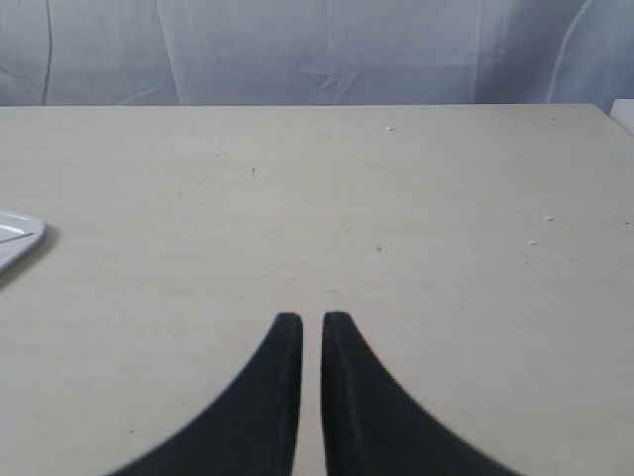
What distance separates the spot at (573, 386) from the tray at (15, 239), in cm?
Somewhere around 46 cm.

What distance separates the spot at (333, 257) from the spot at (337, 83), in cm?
Somewhere around 45 cm.

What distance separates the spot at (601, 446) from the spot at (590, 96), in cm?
Somewhere around 66 cm.

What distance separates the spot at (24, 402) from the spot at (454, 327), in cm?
Somewhere around 29 cm.

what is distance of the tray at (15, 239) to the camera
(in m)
0.44 m from the camera.

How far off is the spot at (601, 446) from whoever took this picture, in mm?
Roughly 277 mm.

